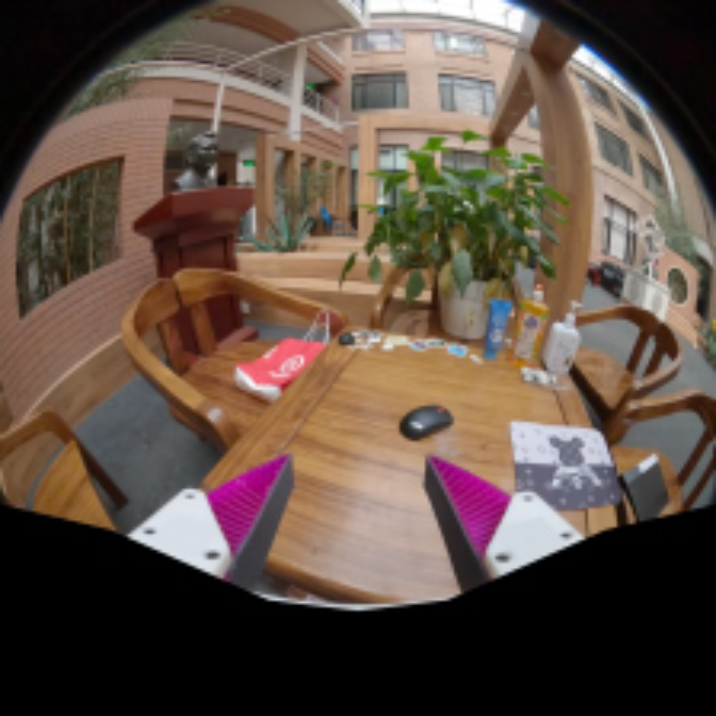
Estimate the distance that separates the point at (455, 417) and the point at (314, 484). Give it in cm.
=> 28.7
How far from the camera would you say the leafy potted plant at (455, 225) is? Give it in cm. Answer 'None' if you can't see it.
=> 94.1
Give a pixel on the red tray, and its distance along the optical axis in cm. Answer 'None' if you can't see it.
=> None
